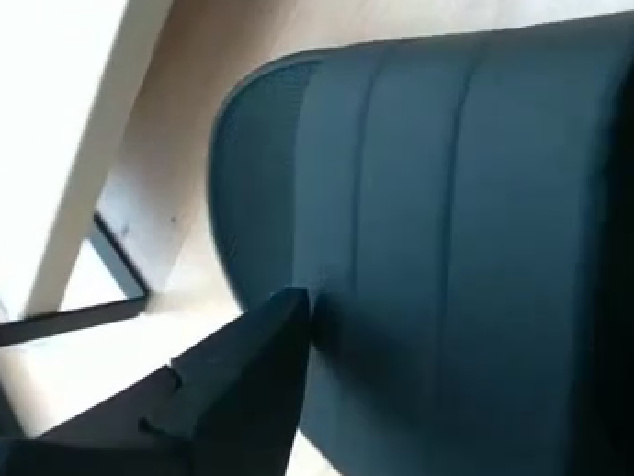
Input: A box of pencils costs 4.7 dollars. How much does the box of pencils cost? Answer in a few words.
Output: 4.7 dollars
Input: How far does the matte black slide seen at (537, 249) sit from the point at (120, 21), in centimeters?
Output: About 12.9 centimetres.
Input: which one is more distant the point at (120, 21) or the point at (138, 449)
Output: The point at (120, 21) sits farther back.
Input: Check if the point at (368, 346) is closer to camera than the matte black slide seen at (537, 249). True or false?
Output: False.
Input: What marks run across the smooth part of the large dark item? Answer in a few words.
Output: thin parallel grooves
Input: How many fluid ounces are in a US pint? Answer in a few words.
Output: 16 fluid ounces
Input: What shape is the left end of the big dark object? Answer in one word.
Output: Rounded
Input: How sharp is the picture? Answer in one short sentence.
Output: The picture is soft and somewhat blurry.
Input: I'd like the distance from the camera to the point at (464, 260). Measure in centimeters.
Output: Maybe 8.3 centimetres.
